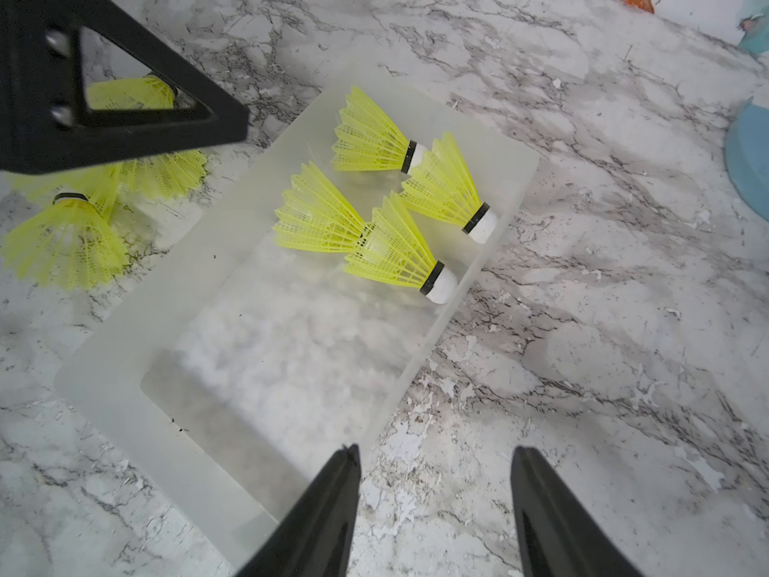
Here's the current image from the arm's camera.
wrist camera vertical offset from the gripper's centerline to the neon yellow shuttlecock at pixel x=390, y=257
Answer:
Up by 0.8 cm.
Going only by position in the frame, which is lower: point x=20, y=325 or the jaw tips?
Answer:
The jaw tips.
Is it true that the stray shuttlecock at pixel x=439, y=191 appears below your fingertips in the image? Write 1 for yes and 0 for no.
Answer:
0.
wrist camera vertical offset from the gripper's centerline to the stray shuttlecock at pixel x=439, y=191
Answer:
Up by 4.1 cm.
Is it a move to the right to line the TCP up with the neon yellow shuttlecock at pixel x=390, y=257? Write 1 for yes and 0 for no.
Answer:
0
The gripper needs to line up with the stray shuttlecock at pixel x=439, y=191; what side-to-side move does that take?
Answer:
Right by 0.7 cm.
